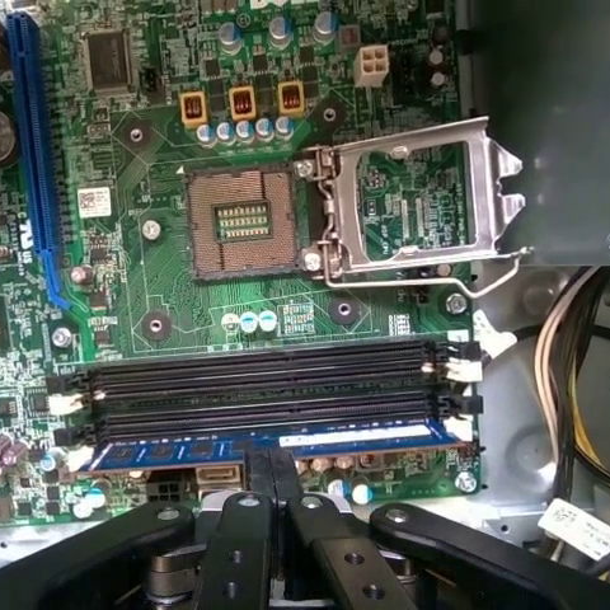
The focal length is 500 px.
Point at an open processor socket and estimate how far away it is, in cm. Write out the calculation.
Pixel: (239, 223)
Opposite edges: (238, 168), (247, 276)
Size in pixels = √((247 - 238)² + (276 - 168)²) = 108 px
Real size ≈ 4.2 cm
Depth = focal length · real size / size in pixels = 500 · 4.2 / 108 = 19.4 cm
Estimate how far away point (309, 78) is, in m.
0.192
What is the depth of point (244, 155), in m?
0.195
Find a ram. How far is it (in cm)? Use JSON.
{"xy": [181, 455], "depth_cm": 18.8}
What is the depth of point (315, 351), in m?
0.195
